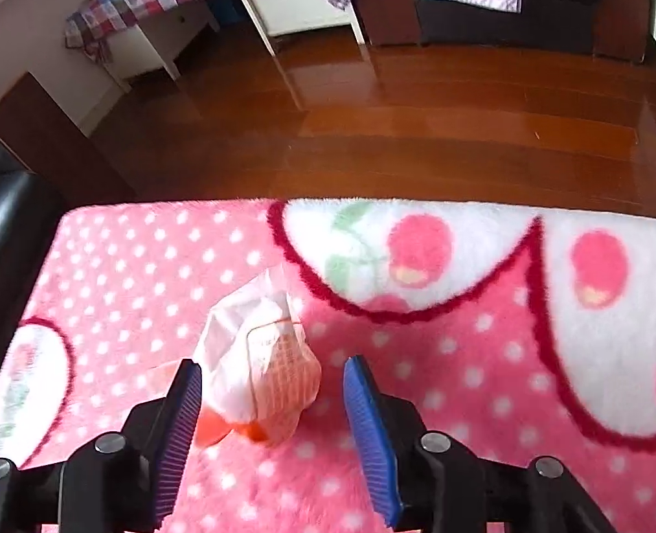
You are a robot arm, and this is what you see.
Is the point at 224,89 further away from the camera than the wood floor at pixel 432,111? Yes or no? Yes
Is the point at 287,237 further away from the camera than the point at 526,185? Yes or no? No
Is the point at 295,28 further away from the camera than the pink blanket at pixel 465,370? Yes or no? Yes
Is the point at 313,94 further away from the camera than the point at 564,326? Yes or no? Yes
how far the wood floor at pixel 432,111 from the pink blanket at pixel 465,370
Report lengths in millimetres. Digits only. 965
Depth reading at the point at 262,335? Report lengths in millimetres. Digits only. 127
